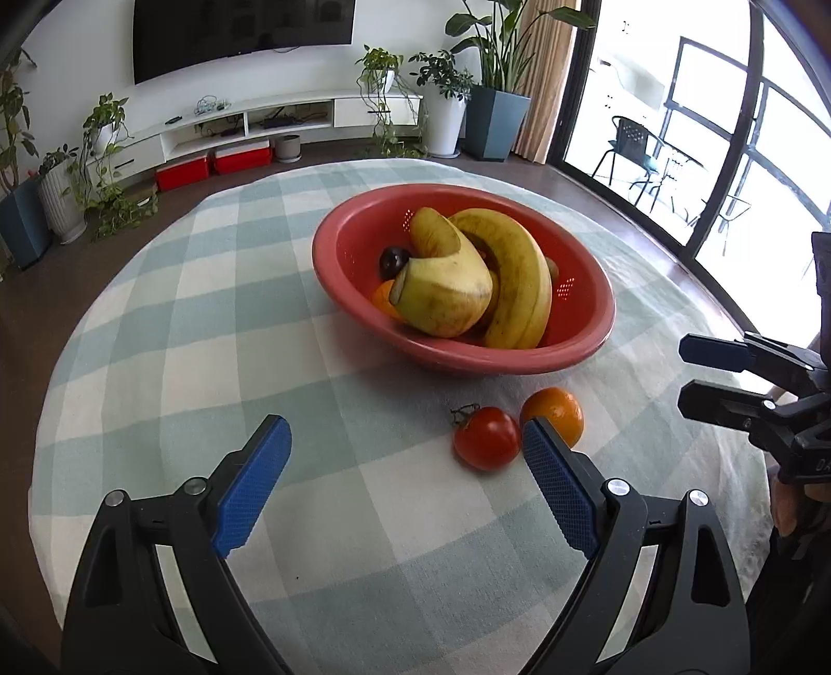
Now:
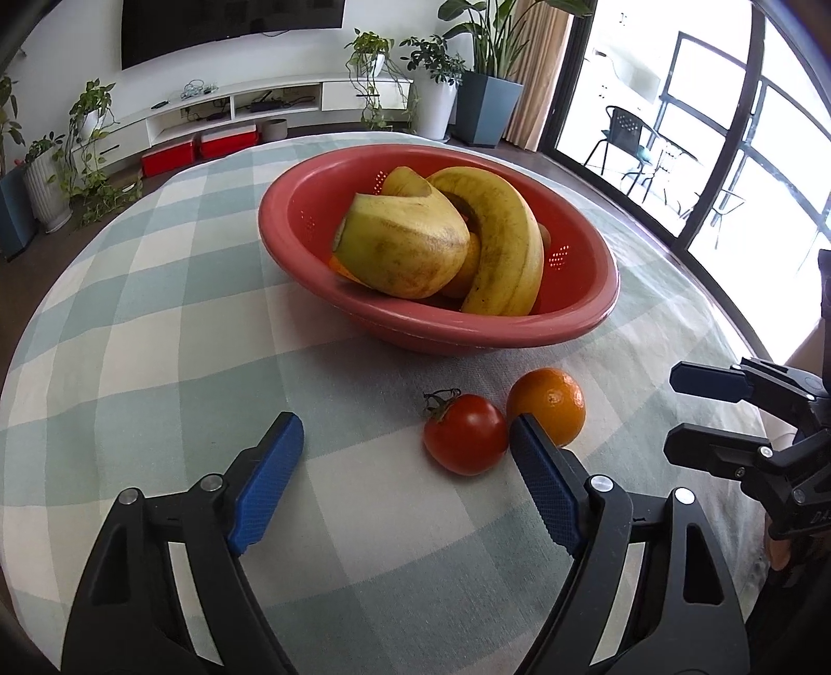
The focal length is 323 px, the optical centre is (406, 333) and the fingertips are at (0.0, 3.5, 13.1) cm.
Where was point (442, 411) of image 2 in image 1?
[467, 421]
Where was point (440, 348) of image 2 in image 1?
[469, 374]
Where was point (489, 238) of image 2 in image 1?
[506, 279]
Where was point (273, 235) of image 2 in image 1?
[329, 278]
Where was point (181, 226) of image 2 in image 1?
[221, 255]
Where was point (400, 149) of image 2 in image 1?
[426, 188]
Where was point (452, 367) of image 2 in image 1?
[476, 386]
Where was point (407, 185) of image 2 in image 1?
[437, 231]
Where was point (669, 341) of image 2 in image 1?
[666, 358]
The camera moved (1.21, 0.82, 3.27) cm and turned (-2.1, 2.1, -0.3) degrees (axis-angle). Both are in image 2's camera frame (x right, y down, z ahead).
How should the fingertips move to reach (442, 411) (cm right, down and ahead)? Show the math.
Match in image 1: (467, 421)
Lens distortion: too large to triangulate
Depth by eye ~ 11.9 cm
Right of the camera = (x - centre x) * depth / focal length = (442 - 406) * 11.9 / 323 = 1.3 cm
Down from the camera = (y - centre y) * depth / focal length = (411 - 333) * 11.9 / 323 = 2.9 cm
From the fingertips = (right, down, depth) - fingertips = (1.3, 2.9, 11.9) - (0.0, 3.5, 13.1) = (1.3, -0.6, -1.2) cm
Is that point where the fingertips would close? yes
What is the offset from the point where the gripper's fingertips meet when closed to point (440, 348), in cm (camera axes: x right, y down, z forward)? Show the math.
Match in image 1: (469, 374)
Lens distortion: too large to triangulate
Depth by eye ~ 14.1 cm
Right of the camera = (x - centre x) * depth / focal length = (440 - 406) * 14.1 / 323 = 1.5 cm
Down from the camera = (y - centre y) * depth / focal length = (348 - 333) * 14.1 / 323 = 0.7 cm
From the fingertips = (right, down, depth) - fingertips = (1.5, 0.7, 14.1) - (0.0, 3.5, 13.1) = (1.5, -2.8, 1.0) cm
Is that point where the fingertips would close? no
